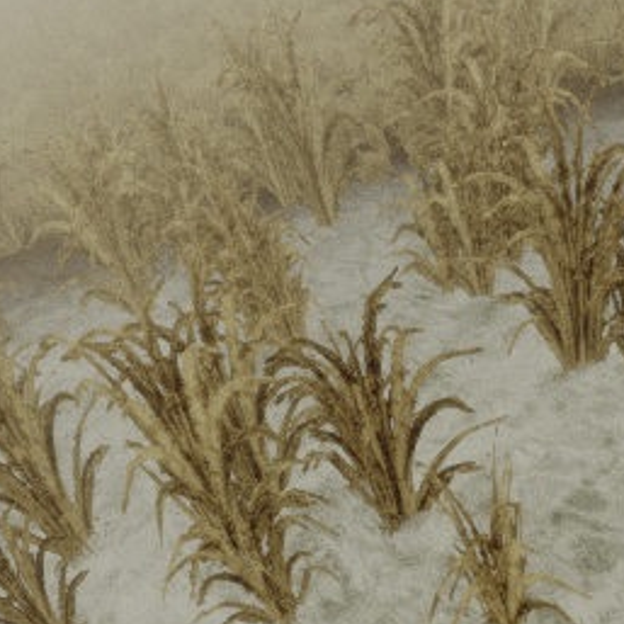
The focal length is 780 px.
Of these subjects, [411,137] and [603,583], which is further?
[411,137]

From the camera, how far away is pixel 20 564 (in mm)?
3883

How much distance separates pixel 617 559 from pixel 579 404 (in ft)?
3.15

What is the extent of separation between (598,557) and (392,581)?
3.38 ft

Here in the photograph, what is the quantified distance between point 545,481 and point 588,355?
30.7 inches

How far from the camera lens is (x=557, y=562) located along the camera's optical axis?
425cm

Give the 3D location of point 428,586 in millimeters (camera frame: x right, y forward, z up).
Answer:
(569, 4291, -1360)

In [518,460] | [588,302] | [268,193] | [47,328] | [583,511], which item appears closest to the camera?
[588,302]

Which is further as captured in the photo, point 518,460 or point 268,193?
point 268,193

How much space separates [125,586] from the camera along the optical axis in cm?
464

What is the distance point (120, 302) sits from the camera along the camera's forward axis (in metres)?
5.60

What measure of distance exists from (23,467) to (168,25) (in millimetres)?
8822

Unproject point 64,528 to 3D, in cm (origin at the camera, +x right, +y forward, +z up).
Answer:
(-140, 444, -117)

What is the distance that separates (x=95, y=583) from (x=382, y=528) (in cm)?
169

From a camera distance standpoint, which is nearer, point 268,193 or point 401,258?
point 401,258

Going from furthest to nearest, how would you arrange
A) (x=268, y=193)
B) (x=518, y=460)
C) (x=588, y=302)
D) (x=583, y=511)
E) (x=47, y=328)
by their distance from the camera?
(x=268, y=193)
(x=47, y=328)
(x=518, y=460)
(x=583, y=511)
(x=588, y=302)

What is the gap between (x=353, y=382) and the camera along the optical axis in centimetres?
361

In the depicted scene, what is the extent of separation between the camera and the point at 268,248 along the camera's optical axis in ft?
16.4

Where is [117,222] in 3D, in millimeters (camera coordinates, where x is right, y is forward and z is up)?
(-1462, 5646, 692)

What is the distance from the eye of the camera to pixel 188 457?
3869mm

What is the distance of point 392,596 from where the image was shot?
4294mm

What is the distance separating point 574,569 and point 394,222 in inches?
121

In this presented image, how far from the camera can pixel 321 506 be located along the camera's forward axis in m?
4.75
